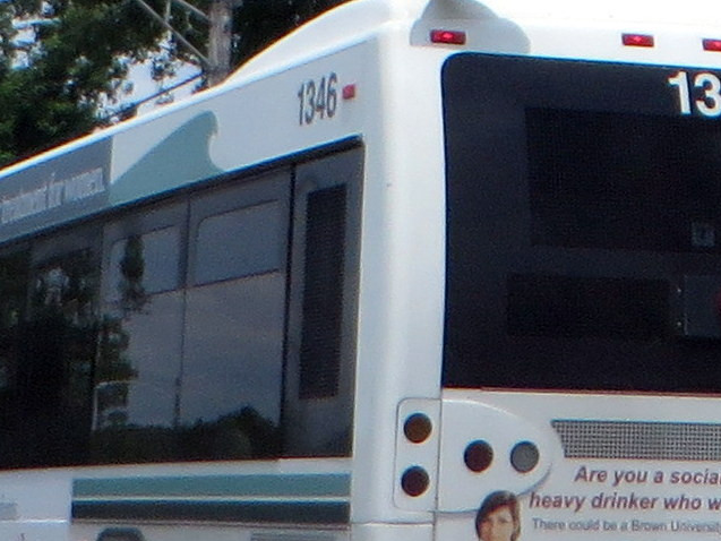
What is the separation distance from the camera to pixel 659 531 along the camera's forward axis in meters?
8.37

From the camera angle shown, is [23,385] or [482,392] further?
[23,385]

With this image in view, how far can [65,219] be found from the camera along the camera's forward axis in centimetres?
1113

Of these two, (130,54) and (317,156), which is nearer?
(317,156)

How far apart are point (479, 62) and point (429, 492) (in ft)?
4.89

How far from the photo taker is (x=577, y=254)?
331 inches

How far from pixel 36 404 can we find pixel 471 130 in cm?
372

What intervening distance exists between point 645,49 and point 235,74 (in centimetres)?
186

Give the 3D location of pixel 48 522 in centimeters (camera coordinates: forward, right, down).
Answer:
(1102, -139, 112)

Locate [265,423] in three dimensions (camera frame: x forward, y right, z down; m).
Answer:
(8.87, -0.34, 0.55)

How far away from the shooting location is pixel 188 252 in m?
9.79

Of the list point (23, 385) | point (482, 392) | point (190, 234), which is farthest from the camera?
point (23, 385)

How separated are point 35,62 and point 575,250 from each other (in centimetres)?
4195

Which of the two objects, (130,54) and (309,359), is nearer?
(309,359)

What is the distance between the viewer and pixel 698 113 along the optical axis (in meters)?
8.62

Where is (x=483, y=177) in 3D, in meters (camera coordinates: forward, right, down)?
(8.31, 0.41, -0.31)

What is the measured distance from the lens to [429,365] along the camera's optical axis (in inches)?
319

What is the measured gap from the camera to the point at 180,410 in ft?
31.7

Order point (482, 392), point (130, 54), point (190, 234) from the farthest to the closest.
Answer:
point (130, 54) > point (190, 234) > point (482, 392)

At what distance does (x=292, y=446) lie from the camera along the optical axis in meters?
8.61

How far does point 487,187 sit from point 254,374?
1257mm

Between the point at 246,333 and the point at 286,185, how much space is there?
595mm

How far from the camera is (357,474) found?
26.6ft
